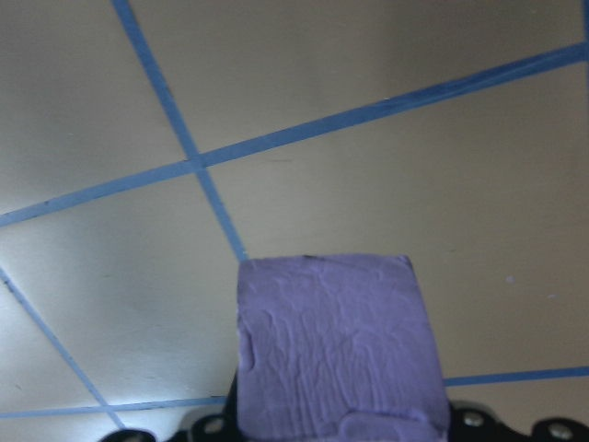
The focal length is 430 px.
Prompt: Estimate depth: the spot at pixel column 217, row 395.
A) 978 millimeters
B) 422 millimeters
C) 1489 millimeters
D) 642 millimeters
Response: B) 422 millimeters

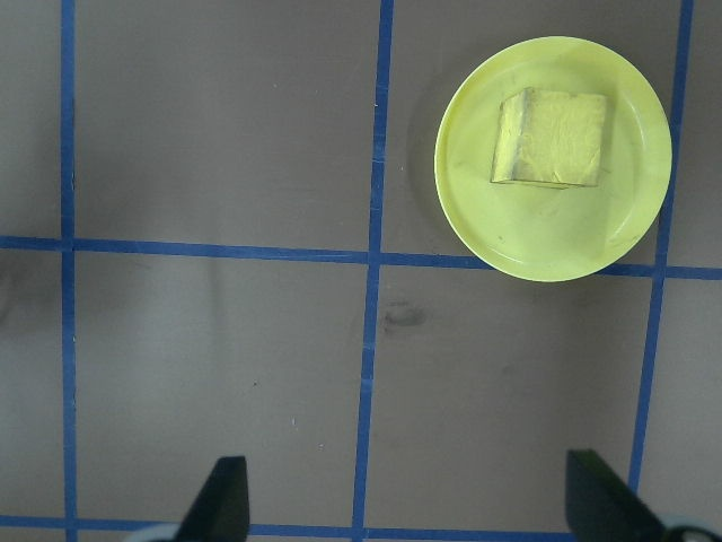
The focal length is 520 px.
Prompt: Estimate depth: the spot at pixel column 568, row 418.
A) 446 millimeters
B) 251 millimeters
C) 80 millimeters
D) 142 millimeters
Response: A) 446 millimeters

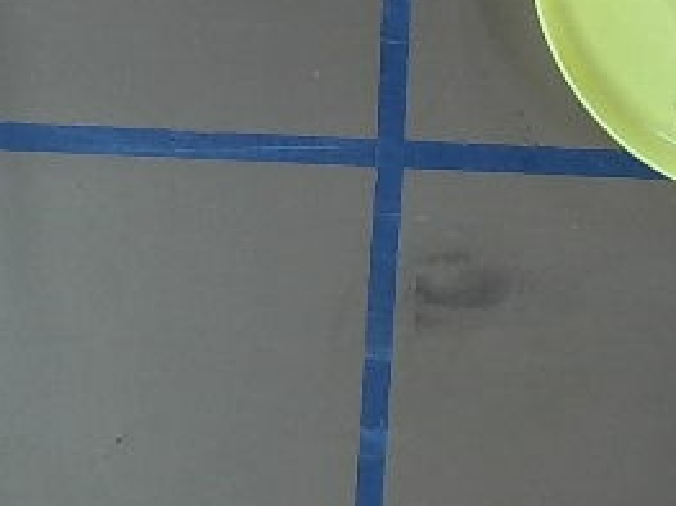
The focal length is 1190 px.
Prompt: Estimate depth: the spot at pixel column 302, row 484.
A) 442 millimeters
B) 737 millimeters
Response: A) 442 millimeters

